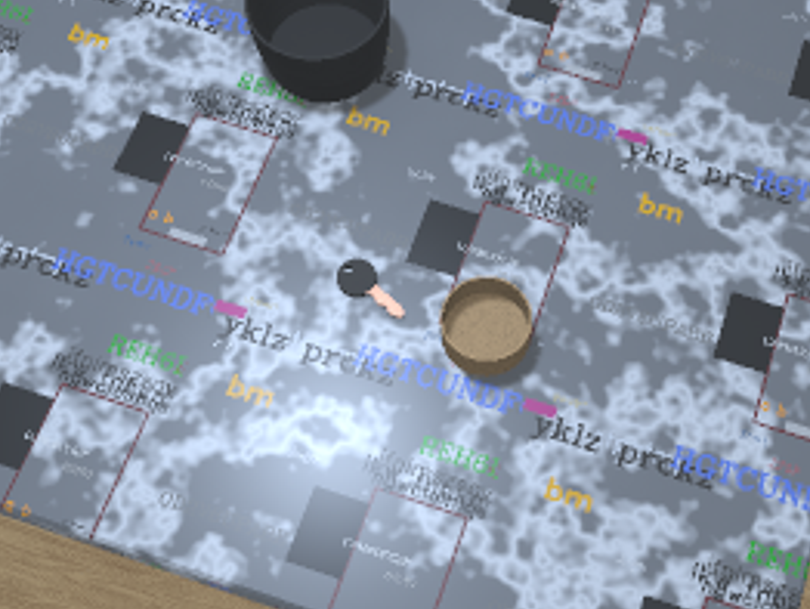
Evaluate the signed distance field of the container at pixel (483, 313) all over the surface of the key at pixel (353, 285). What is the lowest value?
0.8 inches
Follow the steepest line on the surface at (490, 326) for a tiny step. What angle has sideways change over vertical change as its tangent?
90 degrees
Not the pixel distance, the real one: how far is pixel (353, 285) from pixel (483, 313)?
2.6 inches
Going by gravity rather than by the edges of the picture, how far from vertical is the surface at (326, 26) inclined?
90 degrees
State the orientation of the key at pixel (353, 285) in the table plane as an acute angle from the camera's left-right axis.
35 degrees
